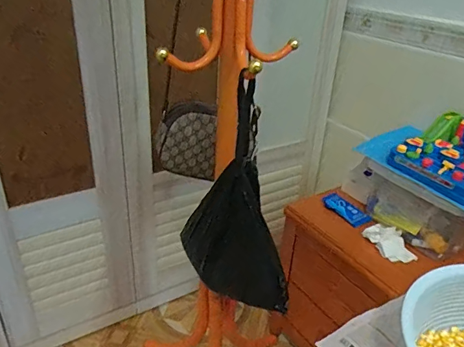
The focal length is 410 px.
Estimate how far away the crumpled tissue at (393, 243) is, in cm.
93.3
